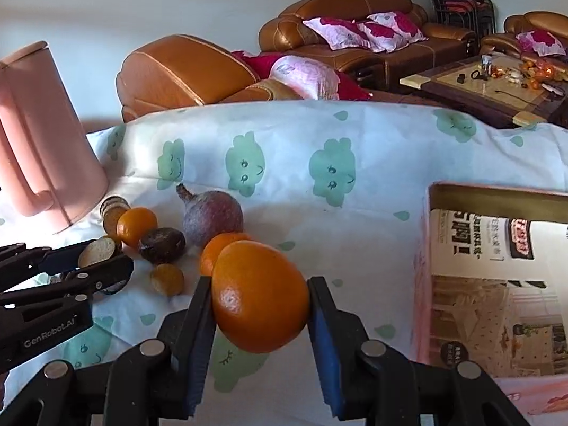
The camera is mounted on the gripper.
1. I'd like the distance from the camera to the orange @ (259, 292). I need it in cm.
9.7 cm.
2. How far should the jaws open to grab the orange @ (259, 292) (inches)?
1.2 in.
